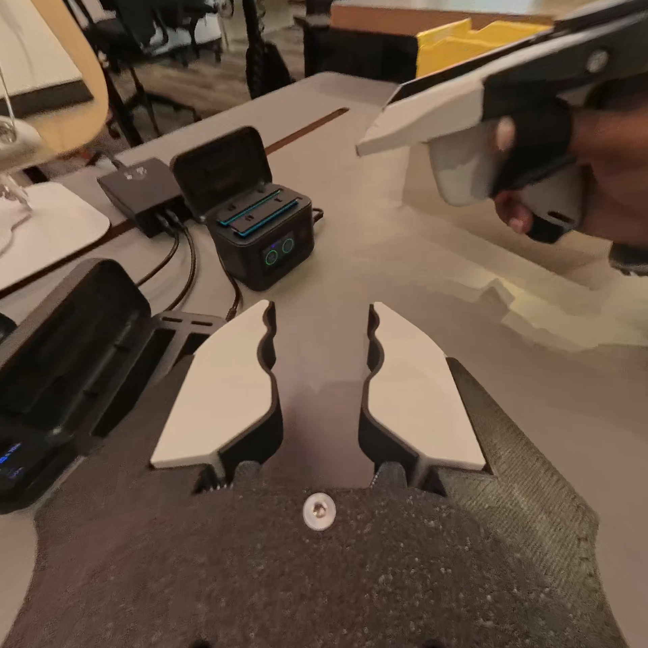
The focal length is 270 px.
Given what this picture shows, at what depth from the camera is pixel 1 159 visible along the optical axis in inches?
6.69

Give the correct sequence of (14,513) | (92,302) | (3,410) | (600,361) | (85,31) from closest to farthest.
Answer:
(3,410) < (92,302) < (14,513) < (600,361) < (85,31)

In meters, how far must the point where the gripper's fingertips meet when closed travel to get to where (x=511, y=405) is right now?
0.133

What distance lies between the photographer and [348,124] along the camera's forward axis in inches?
16.54

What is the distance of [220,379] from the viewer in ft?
0.266

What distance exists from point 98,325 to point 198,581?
0.422 feet

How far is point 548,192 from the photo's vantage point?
0.533ft

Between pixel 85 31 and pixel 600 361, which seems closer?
pixel 600 361

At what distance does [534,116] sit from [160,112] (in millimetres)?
3180

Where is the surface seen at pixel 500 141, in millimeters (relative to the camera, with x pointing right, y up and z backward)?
(78, 81, -120)

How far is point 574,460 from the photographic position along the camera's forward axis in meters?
0.149

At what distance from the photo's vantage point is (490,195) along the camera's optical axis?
14.6 cm

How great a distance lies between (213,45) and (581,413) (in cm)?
529.2

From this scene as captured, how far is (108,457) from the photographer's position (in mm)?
60

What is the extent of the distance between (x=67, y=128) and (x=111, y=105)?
5.793 feet

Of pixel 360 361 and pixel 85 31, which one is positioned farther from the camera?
pixel 85 31

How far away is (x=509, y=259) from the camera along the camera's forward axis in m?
0.240

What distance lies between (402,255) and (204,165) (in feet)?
0.563

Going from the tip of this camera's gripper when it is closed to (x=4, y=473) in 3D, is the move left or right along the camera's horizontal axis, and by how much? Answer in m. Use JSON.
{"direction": "left", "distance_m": 0.149}

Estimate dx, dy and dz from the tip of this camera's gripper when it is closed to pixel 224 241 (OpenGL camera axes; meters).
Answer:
(-0.070, 0.049, -0.051)

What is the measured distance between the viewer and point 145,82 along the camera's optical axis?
2.874m

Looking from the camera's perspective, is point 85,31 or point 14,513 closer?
point 14,513

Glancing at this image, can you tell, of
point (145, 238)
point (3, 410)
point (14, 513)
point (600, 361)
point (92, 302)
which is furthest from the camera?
point (145, 238)

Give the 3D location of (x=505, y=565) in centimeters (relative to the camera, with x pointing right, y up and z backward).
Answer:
(2.9, -3.9, -4.3)

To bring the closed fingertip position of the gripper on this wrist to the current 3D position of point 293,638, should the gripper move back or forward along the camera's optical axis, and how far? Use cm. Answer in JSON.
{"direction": "back", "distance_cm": 10.7}

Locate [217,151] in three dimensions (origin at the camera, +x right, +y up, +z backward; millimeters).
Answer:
(-75, 122, -191)

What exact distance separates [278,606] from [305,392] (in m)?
0.137
